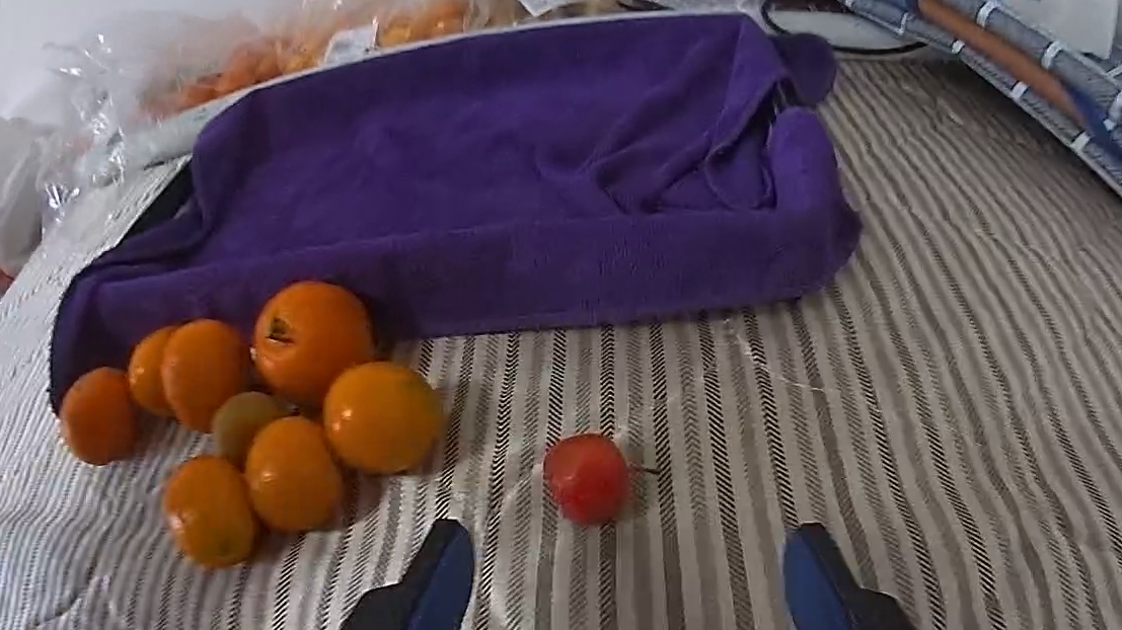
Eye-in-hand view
Depth reading at the striped bed at [1021, 495]?
=> Around 0.150 meters
Depth reading at the small red fruit at [585, 477]?
=> Around 0.153 meters
Depth reading at the fuzzy purple towel at [514, 191]?
=> Around 0.256 meters
